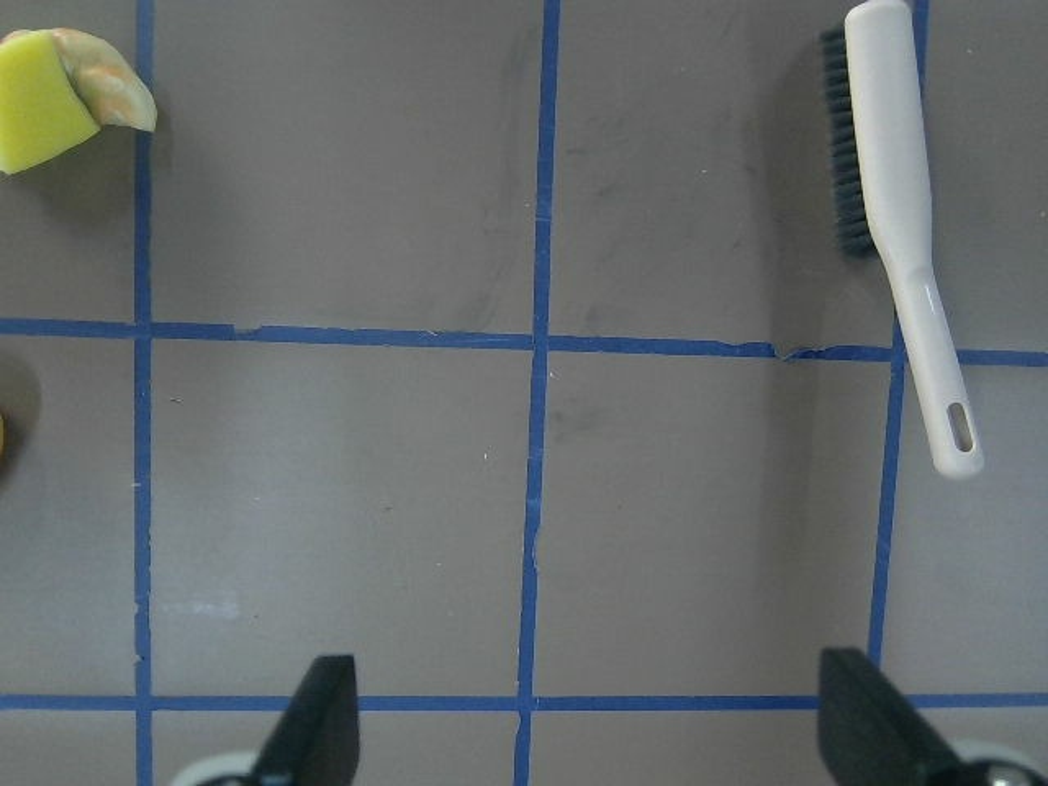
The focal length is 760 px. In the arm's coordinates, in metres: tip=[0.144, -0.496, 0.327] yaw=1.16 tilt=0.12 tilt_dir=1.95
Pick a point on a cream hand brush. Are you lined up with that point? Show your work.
Cream hand brush: at (901, 215)
Where the gripper would land: (509, 475)
Offset right in the picture ≈ 0.224 m
Offset up in the picture ≈ 0.150 m
Picture right, in the arm's axes = (cos(yaw), sin(yaw)) = (cos(1.16), sin(1.16)) = (0.399, 0.917)
Picture up, in the arm's axes = (-sin(yaw), cos(yaw)) = (-0.917, 0.399)
Move = offset right × picture right + offset up × picture up = 0.224 × (0.399, 0.917) + 0.150 × (-0.917, 0.399) = (-0.048, 0.265) m
New position = tip + move = (0.144, -0.496) + (-0.048, 0.265) = (0.096, -0.231) m
Distance to move = √((-0.048)² + 0.265²) = 0.269 m
Lined up (within 0.02 m)? 0.269 ≥ 0.02, so no
